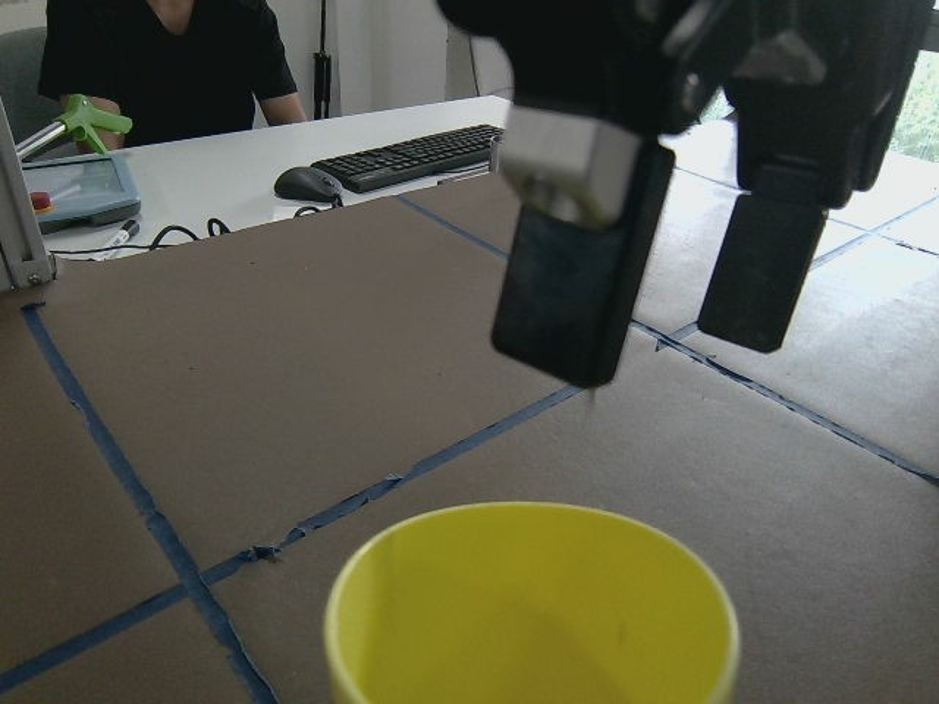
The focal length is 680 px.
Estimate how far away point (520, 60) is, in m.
0.142
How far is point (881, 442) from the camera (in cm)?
46.4
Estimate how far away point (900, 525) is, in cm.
39.8
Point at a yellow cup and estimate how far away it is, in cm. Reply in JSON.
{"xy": [514, 602], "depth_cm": 15.3}
